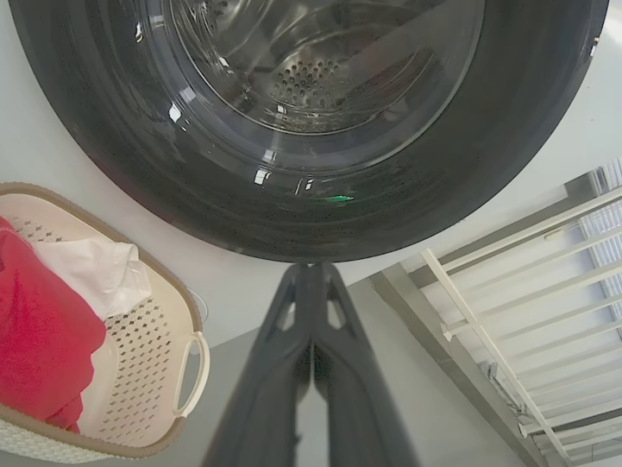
### Give me the range from the camera to the point at (303,135). Answer in m.
0.495

### Is it the point at (578,417) or the point at (534,6) that's farther from the camera?
point at (578,417)

### For my depth test, please say which of the point at (159,312) and the point at (109,129) is the farther object.
point at (159,312)

### Along the viewing direction, how far away is the point at (414,38) (m)?
0.420

### Report the depth value at the point at (72,107). Answer in m.
0.410

### How far are the point at (72,107) and the point at (303,135) from each other (m)?
0.242

